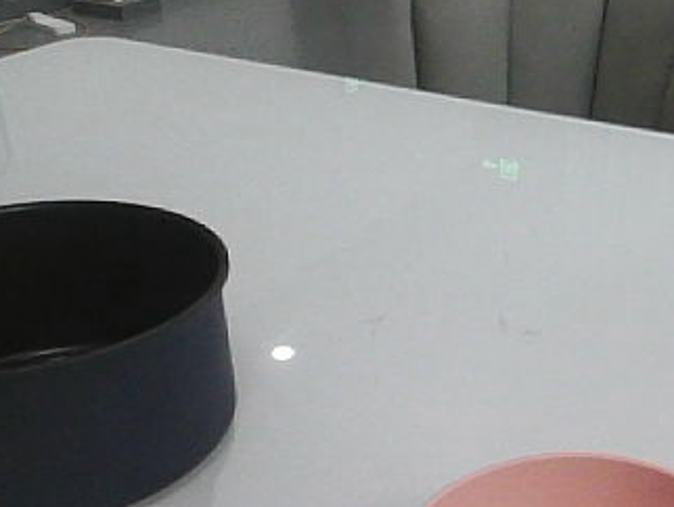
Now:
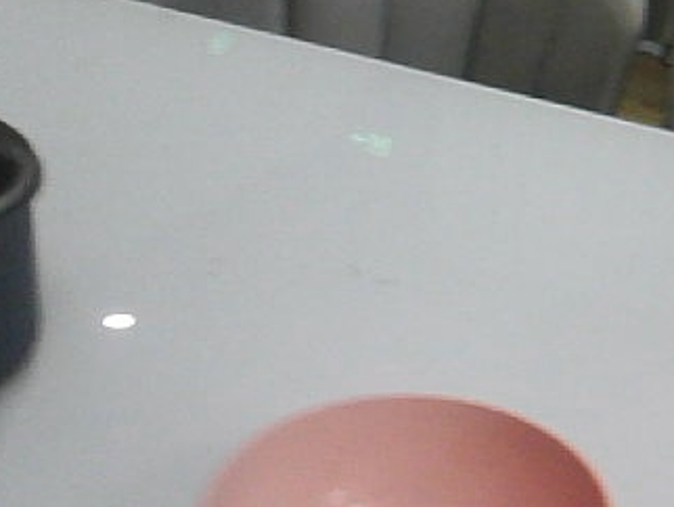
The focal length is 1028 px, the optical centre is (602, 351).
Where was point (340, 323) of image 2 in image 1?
[492, 376]
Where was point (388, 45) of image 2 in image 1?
[512, 82]
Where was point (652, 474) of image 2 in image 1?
out of view
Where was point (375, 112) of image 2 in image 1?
[509, 159]
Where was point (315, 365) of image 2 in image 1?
[473, 419]
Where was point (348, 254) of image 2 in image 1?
[495, 306]
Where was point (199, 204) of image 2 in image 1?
[357, 265]
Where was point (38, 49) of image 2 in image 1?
[202, 124]
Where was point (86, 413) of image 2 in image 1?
[275, 477]
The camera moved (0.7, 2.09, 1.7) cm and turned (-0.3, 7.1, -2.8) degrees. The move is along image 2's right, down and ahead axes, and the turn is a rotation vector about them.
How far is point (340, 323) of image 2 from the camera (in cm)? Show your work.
In image 1: (492, 376)
Lens distortion: small
Corrected for the turn = (492, 376) rotated by (0.3, -7.1, 2.8) degrees = (360, 362)
Disparity in y = 362 - 323 = 39 px
Pixels from centre = 362 - 351 = 11 px
Depth = (focal length * move down - pixels from centre * move ahead) / disparity = (1028 * 2.09 - 11 * 1.7) / 39 = (2148.52 - 18.7) / 39 = 2129.82 / 39 = 54.6 cm
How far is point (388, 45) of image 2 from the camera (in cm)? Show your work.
In image 1: (512, 82)
Lens distortion: small
Corrected for the turn = (512, 82) rotated by (0.3, -7.1, 2.8) degrees = (395, 64)
Disparity in y = 64 - 45 = 19 px
Pixels from centre = 64 - 351 = -287 px
Depth = (focal length * move down - pixels from centre * move ahead) / disparity = (1028 * 2.09 - (-287) * 1.7) / 19 = (2148.52 - (-487.9)) / 19 = 2636.42 / 19 = 138.8 cm
